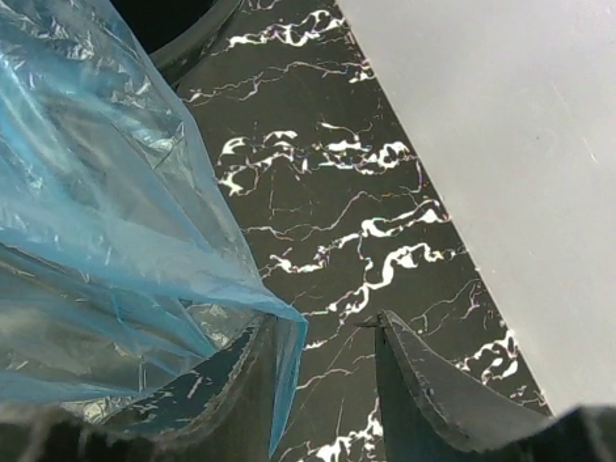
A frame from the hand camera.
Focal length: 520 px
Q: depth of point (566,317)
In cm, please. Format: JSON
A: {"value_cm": 46.3}
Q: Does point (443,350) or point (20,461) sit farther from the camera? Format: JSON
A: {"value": "point (443,350)"}
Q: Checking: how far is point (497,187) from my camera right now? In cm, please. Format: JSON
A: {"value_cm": 48.2}
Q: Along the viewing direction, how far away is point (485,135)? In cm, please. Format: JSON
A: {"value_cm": 47.5}
